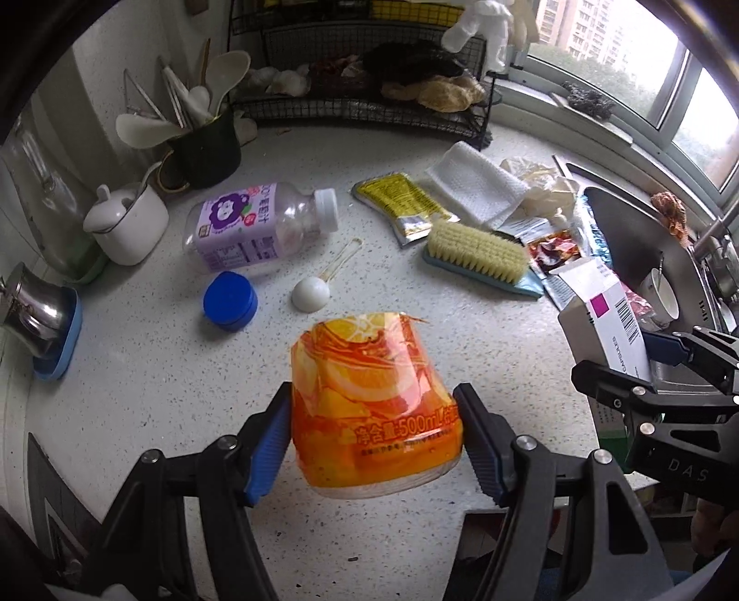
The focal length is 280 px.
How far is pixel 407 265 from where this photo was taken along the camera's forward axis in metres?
0.239

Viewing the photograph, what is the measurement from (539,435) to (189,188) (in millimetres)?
475

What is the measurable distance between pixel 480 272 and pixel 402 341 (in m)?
0.159

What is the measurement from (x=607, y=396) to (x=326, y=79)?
18.41 inches

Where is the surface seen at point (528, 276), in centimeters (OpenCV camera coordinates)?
(14.0, -3.0, 22.7)

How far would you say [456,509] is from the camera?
152 mm

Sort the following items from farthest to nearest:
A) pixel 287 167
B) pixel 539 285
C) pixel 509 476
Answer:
1. pixel 287 167
2. pixel 539 285
3. pixel 509 476

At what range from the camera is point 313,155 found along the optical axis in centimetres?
31.8

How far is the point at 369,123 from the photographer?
360 mm

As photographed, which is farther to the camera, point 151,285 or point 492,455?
point 151,285

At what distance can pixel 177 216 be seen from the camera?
27.2cm

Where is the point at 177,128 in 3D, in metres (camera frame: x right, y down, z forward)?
(-0.224, -0.206, 0.210)

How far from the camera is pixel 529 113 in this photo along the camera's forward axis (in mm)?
355

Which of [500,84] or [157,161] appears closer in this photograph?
[157,161]

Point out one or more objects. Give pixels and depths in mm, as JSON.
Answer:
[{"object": "medicine box", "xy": [605, 324], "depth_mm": 127}, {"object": "speckled countertop", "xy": [139, 393], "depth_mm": 177}, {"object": "yellow sachet", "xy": [404, 206], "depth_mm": 267}, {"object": "white spoon", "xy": [312, 291], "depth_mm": 217}, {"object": "purple-labelled bottle", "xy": [259, 227], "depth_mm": 195}, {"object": "blue cap", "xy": [230, 301], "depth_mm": 200}]

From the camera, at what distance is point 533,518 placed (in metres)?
0.042

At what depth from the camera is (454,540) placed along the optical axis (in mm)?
140

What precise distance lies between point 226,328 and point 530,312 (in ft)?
0.839
